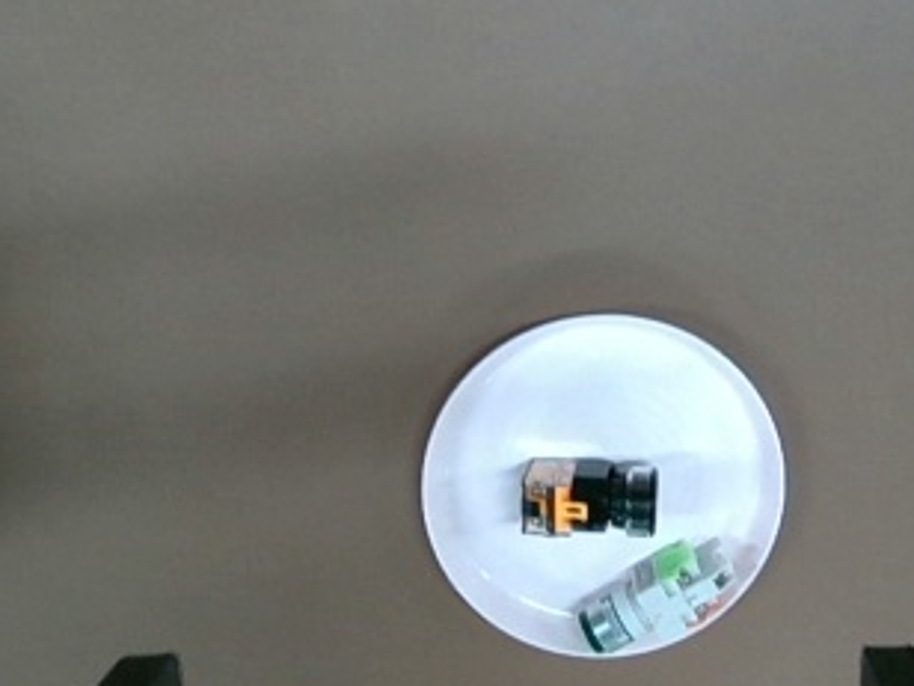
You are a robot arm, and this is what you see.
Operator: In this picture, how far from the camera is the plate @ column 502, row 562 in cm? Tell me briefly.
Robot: The plate @ column 502, row 562 has a depth from the camera of 59.6 cm.
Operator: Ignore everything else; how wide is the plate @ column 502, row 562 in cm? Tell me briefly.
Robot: The true width of the plate @ column 502, row 562 is 18.6 cm.
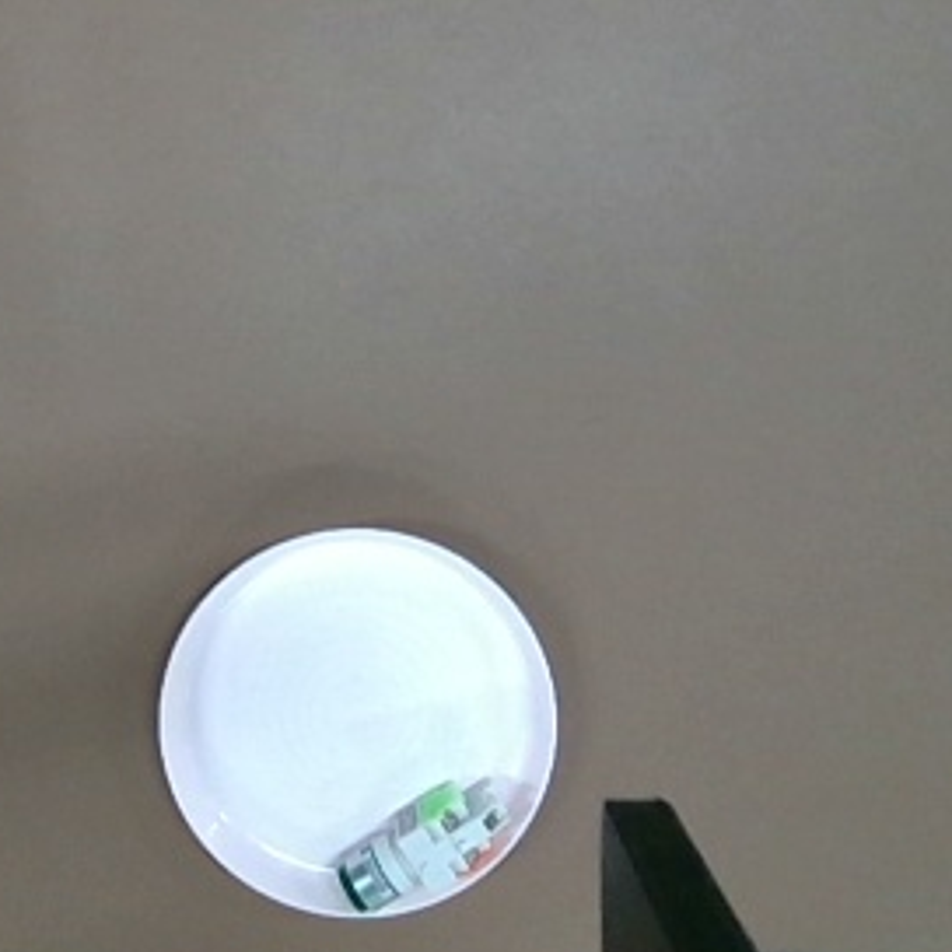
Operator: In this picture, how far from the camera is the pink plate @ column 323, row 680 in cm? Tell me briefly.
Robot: The pink plate @ column 323, row 680 has a depth from the camera of 63.7 cm.
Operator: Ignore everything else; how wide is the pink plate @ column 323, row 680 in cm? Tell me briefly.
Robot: The true width of the pink plate @ column 323, row 680 is 18.4 cm.
